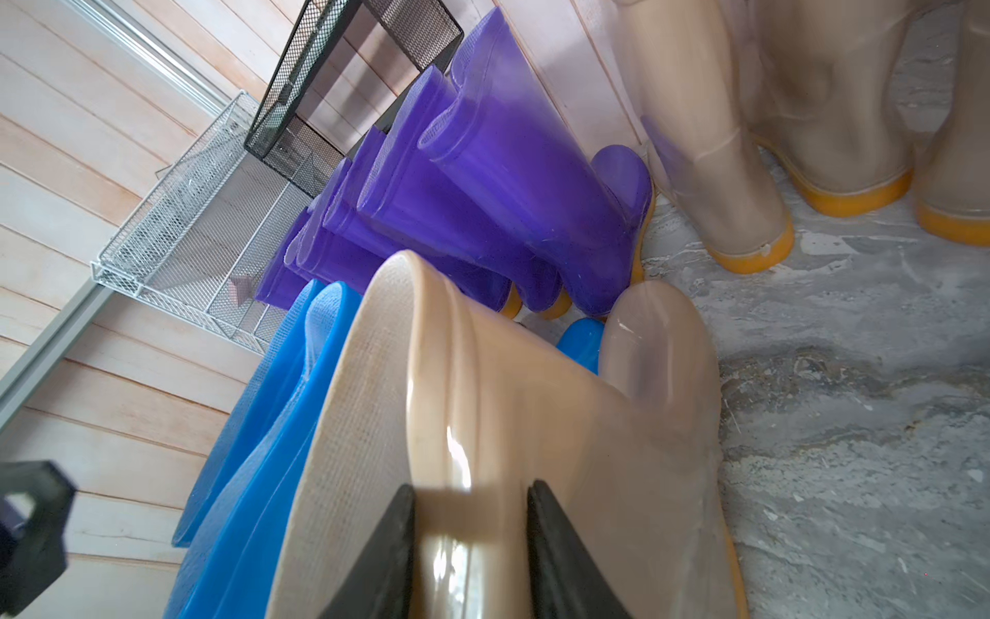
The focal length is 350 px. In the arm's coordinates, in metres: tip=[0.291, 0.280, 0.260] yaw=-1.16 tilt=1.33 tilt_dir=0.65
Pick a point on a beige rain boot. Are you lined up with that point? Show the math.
Beige rain boot: at (672, 37)
Spot straight below the gripper: (477, 502)
Gap right in the image ≈ 0.114 m
Gap up in the image ≈ 0.175 m
Image right, in the arm's axes = (cos(yaw), sin(yaw)) = (cos(-1.16), sin(-1.16)) = (0.399, -0.917)
Image up, in the arm's axes = (-sin(yaw), cos(yaw)) = (0.917, 0.399)
Move = gap right × image right + gap up × image up = 0.114 × (0.399, -0.917) + 0.175 × (0.917, 0.399) = (0.206, -0.035) m
Target = tip + move = (0.291, 0.280) + (0.206, -0.035) = (0.497, 0.245) m
Length of the move = √(0.206² + (-0.035)²) = 0.209 m
Lined up (within 0.02 m)? 0.209 ≥ 0.02, so no
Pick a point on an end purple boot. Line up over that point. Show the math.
End purple boot: at (568, 205)
Spot straight below the gripper: (477, 502)
Gap right in the image ≈ 0.022 m
Gap up in the image ≈ 0.218 m
Image right, in the arm's axes = (cos(yaw), sin(yaw)) = (cos(-1.16), sin(-1.16)) = (0.399, -0.917)
Image up, in the arm's axes = (-sin(yaw), cos(yaw)) = (0.917, 0.399)
Move = gap right × image right + gap up × image up = 0.022 × (0.399, -0.917) + 0.218 × (0.917, 0.399) = (0.209, 0.067) m
Target = tip + move = (0.291, 0.280) + (0.209, 0.067) = (0.500, 0.347) m
Length of the move = √(0.209² + 0.067²) = 0.219 m
Already lined up (within 0.02 m)? 0.219 ≥ 0.02, so no
